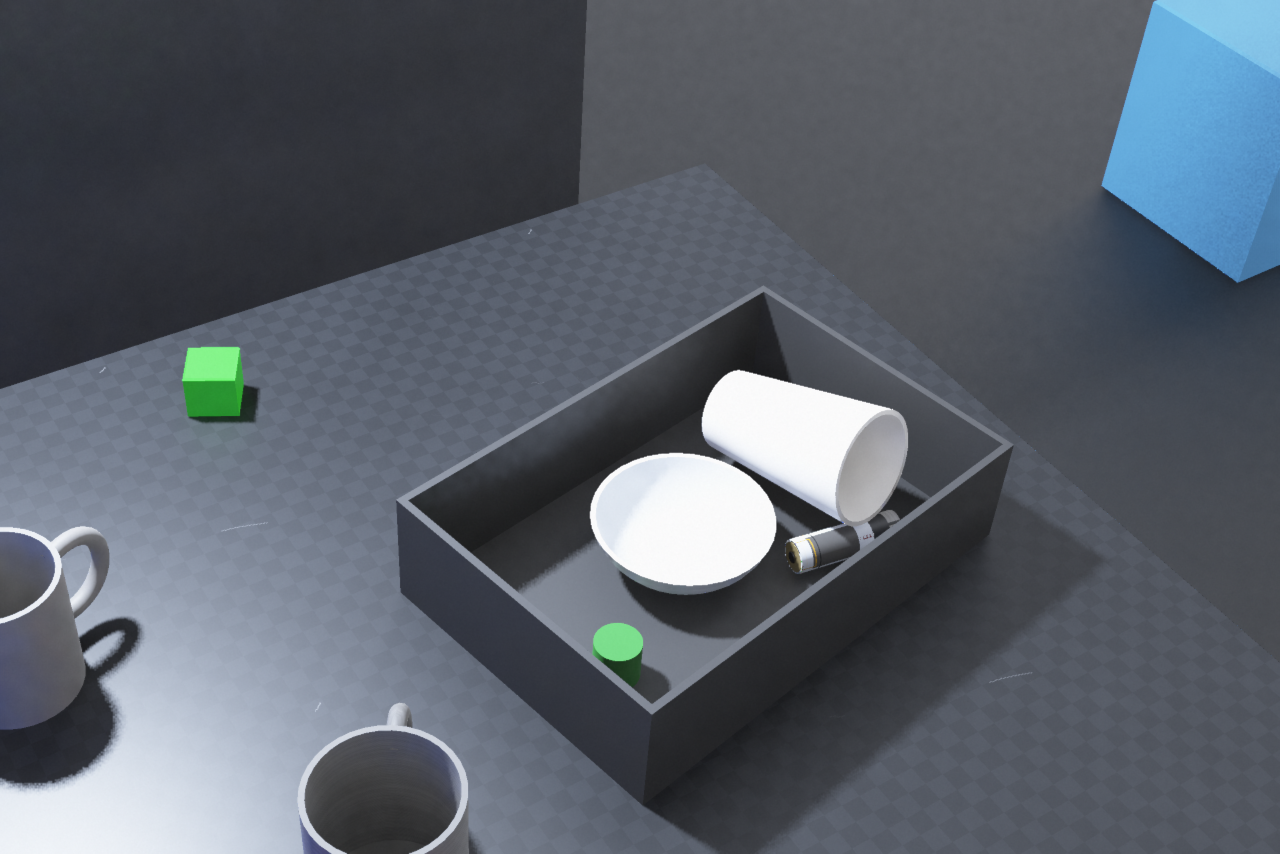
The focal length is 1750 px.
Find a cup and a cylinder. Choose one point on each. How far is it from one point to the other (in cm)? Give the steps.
Cup: at (810, 442), depth ≈ 101.3 cm
Cylinder: at (620, 650), depth ≈ 95.0 cm
Difference across the image ≈ 15.7 cm
Depth difference = 101.3 − 95.0 = 6.3 cm
Distance = √(difference across the image² + depth difference²) = √(15.7² + 6.3²) = 16.9 cm
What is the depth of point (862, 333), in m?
1.215
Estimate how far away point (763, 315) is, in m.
1.131
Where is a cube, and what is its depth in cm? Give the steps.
Position in the image: (213, 382)
Edges: (213, 348), (213, 415)
Size in pixels = 415 − 348 = 67 px
True size ≈ 4.2 cm
Distance from the camera = focal length × true size ÷ size in pixels = 1750 × 4.2 ÷ 67 = 109.7 cm
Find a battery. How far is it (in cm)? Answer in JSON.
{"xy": [835, 543], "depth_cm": 103.0}
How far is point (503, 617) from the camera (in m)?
0.929
